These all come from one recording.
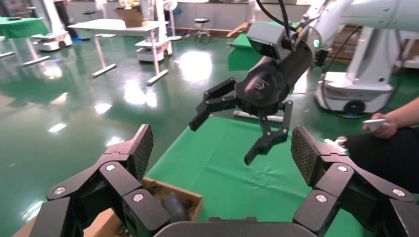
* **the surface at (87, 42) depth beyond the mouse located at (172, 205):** 4.76m.
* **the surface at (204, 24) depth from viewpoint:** 5.83m.
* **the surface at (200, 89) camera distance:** 3.04m.
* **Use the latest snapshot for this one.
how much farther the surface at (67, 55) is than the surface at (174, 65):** 0.59m.
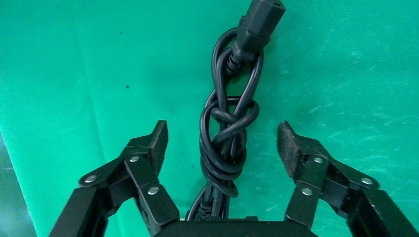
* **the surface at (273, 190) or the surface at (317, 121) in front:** The surface at (317, 121).
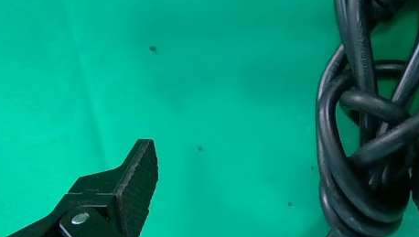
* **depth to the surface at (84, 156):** 0.22m.
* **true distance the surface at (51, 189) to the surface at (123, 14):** 0.12m.
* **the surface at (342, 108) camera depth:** 0.14m.
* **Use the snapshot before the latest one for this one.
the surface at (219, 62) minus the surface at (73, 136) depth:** -0.08m.
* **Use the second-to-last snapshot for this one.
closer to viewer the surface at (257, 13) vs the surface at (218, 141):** The surface at (257, 13).
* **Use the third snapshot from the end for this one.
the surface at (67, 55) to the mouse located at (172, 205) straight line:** 5.09m.
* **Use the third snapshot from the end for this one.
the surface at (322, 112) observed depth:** 2.41m.
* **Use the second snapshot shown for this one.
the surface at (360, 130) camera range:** 0.16m.
